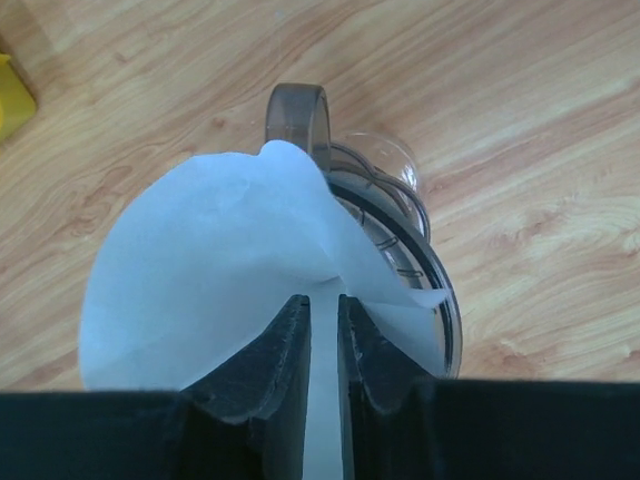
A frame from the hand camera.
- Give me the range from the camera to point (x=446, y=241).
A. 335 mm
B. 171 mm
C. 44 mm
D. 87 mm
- A. 335 mm
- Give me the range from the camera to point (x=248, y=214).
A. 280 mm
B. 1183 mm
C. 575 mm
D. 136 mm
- D. 136 mm
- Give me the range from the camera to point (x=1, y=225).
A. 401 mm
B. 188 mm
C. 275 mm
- A. 401 mm
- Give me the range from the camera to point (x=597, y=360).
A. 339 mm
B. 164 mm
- A. 339 mm
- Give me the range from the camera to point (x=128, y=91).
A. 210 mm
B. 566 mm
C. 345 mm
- C. 345 mm
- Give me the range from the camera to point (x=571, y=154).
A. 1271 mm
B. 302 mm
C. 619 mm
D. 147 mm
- B. 302 mm
